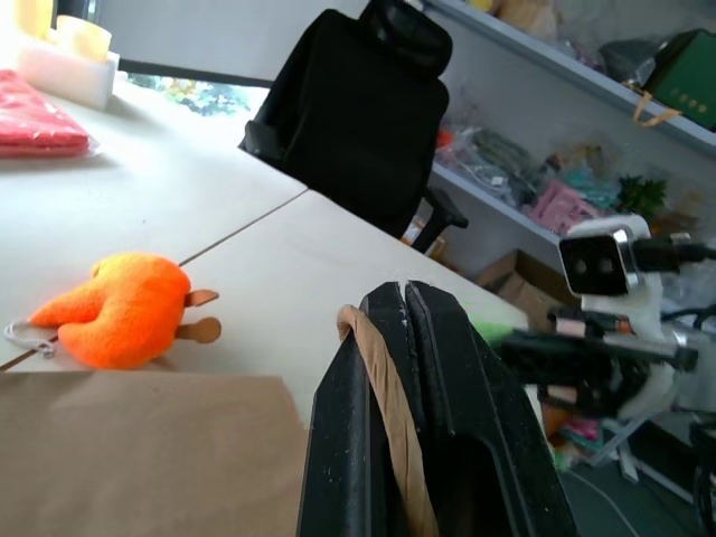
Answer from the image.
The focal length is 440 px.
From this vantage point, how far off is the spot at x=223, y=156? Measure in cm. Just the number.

65.6

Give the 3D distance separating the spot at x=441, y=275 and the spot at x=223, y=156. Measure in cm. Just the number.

37.3

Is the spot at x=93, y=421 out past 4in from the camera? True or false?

True.

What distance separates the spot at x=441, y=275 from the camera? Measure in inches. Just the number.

26.4

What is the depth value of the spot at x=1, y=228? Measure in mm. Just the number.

334

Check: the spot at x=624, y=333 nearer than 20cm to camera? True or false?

False.

